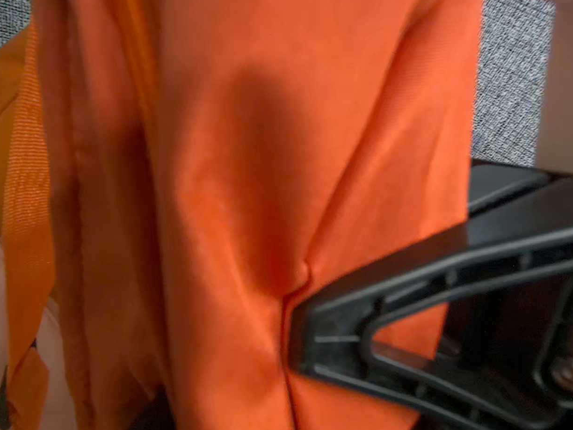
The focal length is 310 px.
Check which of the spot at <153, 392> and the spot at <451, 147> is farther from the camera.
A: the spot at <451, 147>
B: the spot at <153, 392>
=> B
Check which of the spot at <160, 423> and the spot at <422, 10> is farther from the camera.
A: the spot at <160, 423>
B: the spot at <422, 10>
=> A
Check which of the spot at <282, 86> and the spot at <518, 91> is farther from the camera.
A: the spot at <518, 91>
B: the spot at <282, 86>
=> A
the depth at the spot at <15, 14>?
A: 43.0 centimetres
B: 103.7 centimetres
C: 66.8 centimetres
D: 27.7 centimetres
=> A
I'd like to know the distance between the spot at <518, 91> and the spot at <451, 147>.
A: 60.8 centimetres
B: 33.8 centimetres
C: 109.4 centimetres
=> A
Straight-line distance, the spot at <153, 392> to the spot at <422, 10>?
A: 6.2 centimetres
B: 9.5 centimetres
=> B
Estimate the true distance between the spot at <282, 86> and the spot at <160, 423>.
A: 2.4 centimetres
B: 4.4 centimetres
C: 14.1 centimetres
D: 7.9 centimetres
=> D
